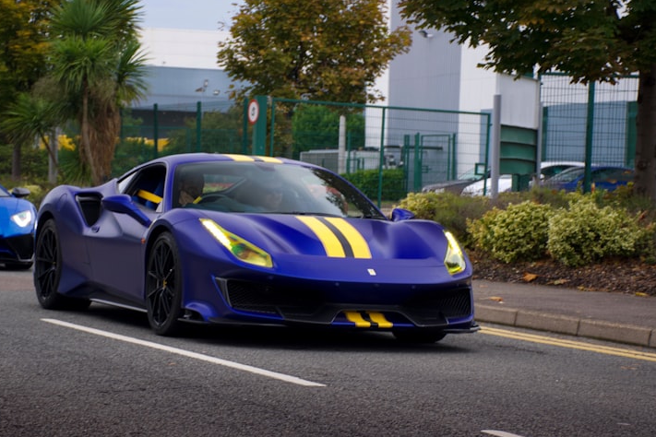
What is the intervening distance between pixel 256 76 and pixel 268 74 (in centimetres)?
43

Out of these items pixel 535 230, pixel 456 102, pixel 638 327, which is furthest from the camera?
pixel 456 102

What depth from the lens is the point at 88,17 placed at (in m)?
27.5

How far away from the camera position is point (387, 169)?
25.2 meters

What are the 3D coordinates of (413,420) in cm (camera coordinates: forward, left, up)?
(562, -38, -90)

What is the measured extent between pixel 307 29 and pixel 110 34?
7129 mm

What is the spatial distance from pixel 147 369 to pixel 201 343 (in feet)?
3.98

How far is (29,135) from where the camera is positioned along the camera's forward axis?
28.2 meters

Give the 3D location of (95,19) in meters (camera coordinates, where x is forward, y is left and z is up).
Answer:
(27.55, 5.08, 4.35)

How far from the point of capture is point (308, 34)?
3342 cm

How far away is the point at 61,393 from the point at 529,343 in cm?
409

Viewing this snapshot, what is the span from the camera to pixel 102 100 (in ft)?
88.0

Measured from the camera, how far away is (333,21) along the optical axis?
111 feet

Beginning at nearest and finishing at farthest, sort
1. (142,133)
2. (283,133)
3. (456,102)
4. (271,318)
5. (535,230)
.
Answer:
(271,318)
(535,230)
(283,133)
(142,133)
(456,102)

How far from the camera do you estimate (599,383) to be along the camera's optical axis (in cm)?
710

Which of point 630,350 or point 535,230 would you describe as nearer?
point 630,350

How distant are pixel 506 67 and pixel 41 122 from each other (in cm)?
1454

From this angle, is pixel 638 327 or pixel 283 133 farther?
pixel 283 133

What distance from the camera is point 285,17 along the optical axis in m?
33.3

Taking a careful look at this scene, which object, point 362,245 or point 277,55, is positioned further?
point 277,55

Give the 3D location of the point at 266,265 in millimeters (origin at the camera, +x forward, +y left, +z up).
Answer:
(7780, 381, -293)

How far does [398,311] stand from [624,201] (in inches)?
312

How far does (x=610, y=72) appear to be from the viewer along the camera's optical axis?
14988 millimetres
